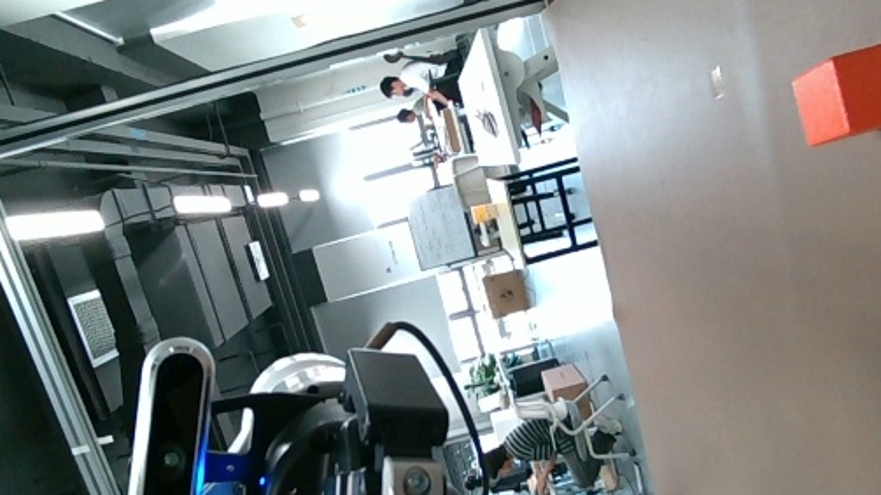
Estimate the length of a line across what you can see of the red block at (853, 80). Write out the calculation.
Physical size ≈ 5.1 cm
Edge pixels: (846, 52), (867, 130)
Size in the image = sqrt((867 - 846)^2 + (130 - 52)^2) = 81 px
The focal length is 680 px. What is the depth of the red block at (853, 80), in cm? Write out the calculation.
Distance = focal length * physical size / size in the image = 680 * 5.1 / 81 = 42.8 cm
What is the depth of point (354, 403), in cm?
21.5
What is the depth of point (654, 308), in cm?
114.7
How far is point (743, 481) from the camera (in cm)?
92.4
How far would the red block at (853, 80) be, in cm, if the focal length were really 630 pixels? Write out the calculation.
Distance = focal length * physical size / size in the image = 630 * 5.1 / 81 = 39.7 cm
